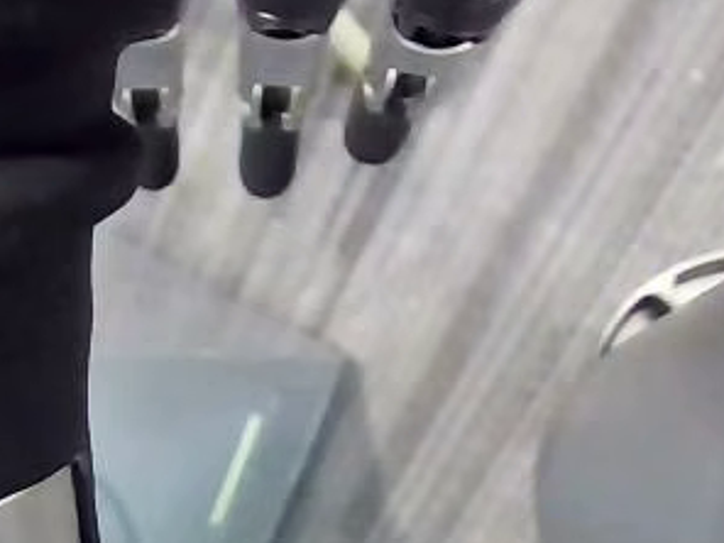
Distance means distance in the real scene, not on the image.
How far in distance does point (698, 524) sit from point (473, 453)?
400mm

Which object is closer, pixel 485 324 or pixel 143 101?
pixel 143 101

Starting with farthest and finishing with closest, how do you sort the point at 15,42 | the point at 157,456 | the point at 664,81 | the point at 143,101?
the point at 664,81 > the point at 157,456 > the point at 143,101 > the point at 15,42

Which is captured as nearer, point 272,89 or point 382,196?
point 272,89

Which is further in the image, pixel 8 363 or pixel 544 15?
pixel 544 15

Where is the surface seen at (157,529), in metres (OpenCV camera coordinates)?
(-0.139, 0.178, 0.483)

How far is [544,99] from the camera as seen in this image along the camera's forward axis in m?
0.616

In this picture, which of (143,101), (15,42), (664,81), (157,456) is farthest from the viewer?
(664,81)

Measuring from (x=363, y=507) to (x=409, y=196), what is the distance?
0.874 ft

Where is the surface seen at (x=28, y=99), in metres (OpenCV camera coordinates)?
(-0.027, -0.014, 0.059)

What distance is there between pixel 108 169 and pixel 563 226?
562mm

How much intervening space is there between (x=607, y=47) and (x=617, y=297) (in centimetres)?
17.7

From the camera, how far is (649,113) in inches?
23.25

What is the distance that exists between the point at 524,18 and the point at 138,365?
40.4cm

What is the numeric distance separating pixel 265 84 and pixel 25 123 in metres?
0.122

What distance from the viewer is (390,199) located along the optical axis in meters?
0.654

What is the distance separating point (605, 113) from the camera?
60.2 cm

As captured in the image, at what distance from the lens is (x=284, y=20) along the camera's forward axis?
0.133 metres

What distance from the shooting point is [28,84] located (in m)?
0.059

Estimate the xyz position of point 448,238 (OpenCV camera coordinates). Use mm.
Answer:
(65, -25, 634)

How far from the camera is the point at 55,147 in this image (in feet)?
0.203

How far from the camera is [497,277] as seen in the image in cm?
61.8

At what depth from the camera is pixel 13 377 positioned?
0.207ft
